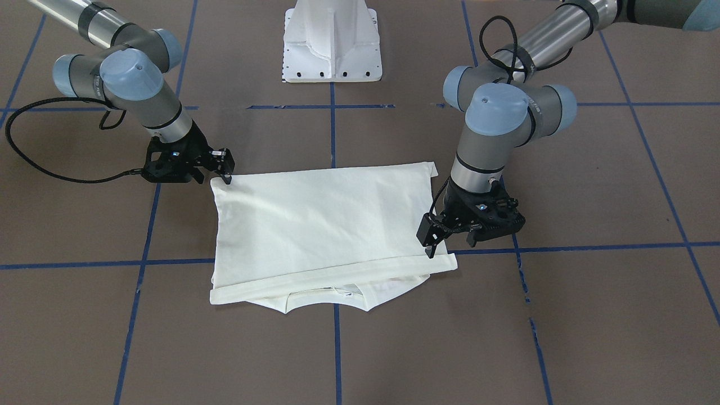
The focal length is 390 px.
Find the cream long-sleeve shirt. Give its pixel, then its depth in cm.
(287, 242), 82.9 cm
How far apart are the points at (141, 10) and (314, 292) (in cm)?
96.4
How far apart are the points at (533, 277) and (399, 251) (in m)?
0.296
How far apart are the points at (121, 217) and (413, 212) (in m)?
0.638
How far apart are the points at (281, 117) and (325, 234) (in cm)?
33.5
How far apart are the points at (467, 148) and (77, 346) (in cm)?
80.0
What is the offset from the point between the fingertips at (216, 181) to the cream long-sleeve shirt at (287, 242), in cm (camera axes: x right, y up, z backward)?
16.7, -13.2, 4.2
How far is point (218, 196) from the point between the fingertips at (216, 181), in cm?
3.9
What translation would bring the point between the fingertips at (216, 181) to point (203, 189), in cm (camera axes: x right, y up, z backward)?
-3.3, -1.8, -1.2
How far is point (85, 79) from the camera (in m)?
0.613
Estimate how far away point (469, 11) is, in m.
1.174
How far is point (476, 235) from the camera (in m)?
0.570
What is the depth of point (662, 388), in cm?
75.3
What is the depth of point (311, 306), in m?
0.787
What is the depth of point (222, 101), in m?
0.988
